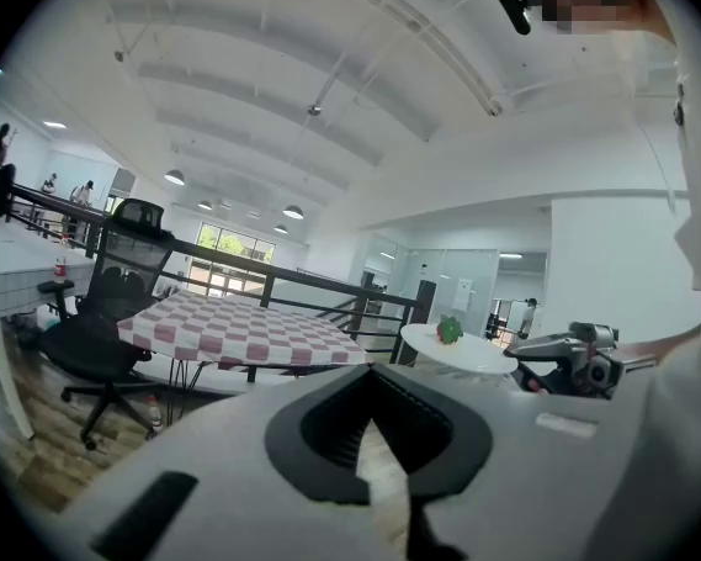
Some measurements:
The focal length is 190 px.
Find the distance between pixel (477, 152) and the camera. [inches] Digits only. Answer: 70.1
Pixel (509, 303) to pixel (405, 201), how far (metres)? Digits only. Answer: 5.486
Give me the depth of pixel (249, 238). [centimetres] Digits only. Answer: 674.8
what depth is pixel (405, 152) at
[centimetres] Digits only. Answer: 309.0
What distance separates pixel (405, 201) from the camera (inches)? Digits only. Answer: 110.6
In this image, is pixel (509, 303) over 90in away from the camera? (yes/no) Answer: yes
